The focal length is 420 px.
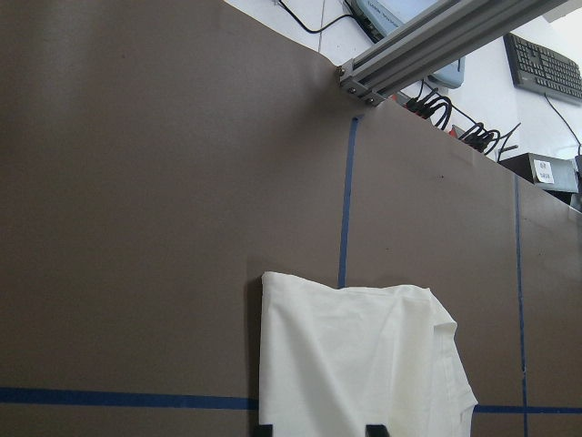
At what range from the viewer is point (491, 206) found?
705 mm

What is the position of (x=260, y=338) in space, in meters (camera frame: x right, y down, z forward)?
(-0.030, 0.113, 0.408)

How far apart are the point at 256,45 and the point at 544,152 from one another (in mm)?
933

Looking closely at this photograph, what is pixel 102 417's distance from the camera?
0.32 m

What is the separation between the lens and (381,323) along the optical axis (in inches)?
19.70

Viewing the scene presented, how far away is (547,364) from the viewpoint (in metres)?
0.72

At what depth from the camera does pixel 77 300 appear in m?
0.32

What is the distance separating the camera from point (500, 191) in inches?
28.83

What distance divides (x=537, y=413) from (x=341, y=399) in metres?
0.43

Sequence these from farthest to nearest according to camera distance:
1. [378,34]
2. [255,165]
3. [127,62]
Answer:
[378,34], [255,165], [127,62]

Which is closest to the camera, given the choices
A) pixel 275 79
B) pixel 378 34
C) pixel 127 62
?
pixel 127 62

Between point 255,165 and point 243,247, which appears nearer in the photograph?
point 243,247

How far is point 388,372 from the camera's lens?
1.605 feet

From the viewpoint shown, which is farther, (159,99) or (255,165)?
(255,165)

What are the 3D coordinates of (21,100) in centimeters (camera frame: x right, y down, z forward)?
(-20.8, -9.3, 32.5)

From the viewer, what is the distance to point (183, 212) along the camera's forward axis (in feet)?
1.26

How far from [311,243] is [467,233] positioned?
0.31m

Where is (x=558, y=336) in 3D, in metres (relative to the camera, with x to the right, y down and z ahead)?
(0.484, 0.209, 0.763)

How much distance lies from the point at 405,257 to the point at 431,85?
0.44 m

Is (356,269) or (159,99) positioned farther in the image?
(356,269)

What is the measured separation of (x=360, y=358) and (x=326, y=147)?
0.25 m

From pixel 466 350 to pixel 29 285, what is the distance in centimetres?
54.3

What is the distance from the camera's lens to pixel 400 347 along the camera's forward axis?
0.51 metres
